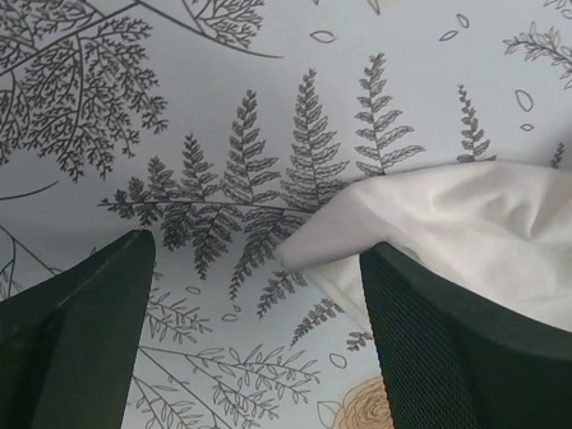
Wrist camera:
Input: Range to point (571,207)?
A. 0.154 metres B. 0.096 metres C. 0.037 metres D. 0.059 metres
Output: A.
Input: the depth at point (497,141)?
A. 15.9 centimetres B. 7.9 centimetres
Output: A.
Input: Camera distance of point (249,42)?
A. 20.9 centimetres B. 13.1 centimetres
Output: B.
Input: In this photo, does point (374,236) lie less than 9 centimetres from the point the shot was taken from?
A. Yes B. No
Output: B.
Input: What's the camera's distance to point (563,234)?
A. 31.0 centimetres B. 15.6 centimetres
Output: B.
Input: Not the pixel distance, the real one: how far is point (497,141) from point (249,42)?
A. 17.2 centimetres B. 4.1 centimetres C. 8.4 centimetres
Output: C.
